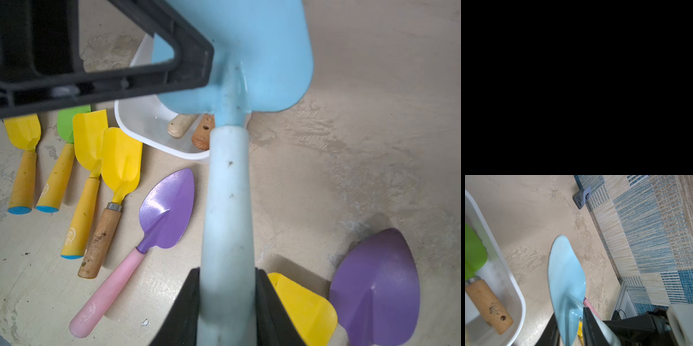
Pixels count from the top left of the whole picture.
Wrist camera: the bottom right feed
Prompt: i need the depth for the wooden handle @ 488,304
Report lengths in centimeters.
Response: Depth: 13.7cm.

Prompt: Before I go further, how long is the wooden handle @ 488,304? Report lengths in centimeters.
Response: It's 8.9cm long.

